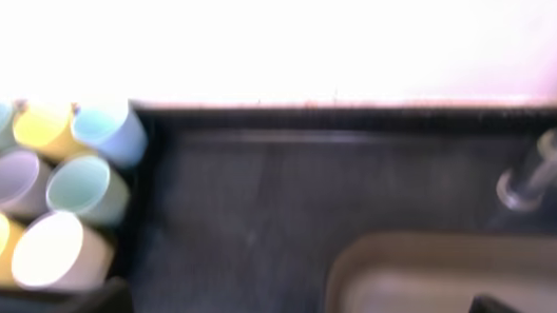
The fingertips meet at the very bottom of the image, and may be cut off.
To get my fingers lined up with the faucet, which way and how far do I move sideways?

Right 23.5 cm.

side-to-side offset of the white cup at [62, 256] from fingertips

Left 24.7 cm.

What is the projected distance from the fingertips to the white cup at [62, 256] along the approach direction?

Roughly 20.2 cm.

